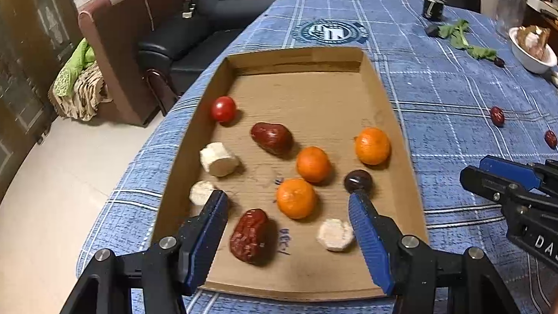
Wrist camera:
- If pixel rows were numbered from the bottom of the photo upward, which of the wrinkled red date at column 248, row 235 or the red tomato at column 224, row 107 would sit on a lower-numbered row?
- The wrinkled red date
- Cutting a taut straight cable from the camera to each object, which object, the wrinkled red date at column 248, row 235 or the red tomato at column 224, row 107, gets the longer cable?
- The red tomato
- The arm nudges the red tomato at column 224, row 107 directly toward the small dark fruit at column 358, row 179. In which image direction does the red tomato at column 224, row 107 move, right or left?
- Right
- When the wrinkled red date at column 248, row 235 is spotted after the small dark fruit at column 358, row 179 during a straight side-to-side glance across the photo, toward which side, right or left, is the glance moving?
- Left
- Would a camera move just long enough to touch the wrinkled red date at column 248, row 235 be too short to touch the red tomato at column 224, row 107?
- Yes
